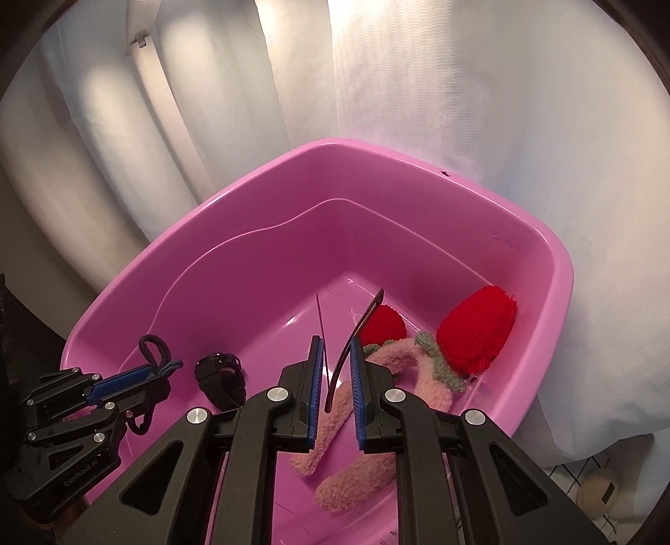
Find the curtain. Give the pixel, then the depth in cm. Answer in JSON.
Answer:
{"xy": [460, 83], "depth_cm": 10.3}

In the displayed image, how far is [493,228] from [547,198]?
0.218 feet

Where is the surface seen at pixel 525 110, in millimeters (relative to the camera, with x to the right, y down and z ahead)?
(129, -120, 110)

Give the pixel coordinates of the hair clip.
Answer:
(341, 362)

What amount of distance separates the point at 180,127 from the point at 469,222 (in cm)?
34.7

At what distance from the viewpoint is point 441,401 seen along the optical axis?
0.14 m

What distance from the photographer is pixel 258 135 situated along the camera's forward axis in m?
0.31

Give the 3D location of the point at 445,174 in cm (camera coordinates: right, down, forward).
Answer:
(7.8, -8.0, 16.3)

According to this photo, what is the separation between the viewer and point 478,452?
0.156 ft

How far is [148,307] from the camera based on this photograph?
19.2 cm

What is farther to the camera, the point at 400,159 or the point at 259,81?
the point at 259,81

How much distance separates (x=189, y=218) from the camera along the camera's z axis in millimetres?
188

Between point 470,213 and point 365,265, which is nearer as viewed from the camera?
point 470,213

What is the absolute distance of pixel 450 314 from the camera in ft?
0.58

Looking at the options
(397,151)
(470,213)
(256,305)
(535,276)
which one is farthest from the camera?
(256,305)

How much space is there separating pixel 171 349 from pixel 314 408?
23.1 centimetres

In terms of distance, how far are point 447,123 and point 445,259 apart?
0.359 feet

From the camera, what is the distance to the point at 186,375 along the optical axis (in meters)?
0.26

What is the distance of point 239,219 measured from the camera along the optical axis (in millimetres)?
221
